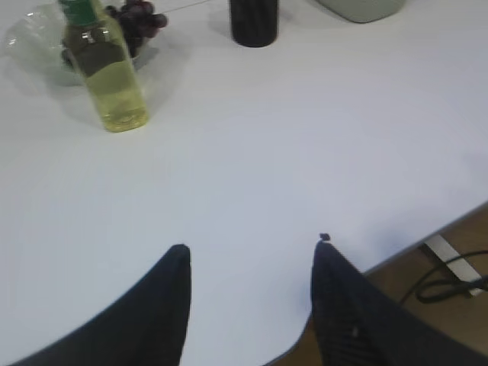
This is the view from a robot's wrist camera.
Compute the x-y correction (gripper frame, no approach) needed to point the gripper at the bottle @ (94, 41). Left 16.4 cm, then up 6.0 cm.
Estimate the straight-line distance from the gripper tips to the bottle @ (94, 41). 36.7 cm.
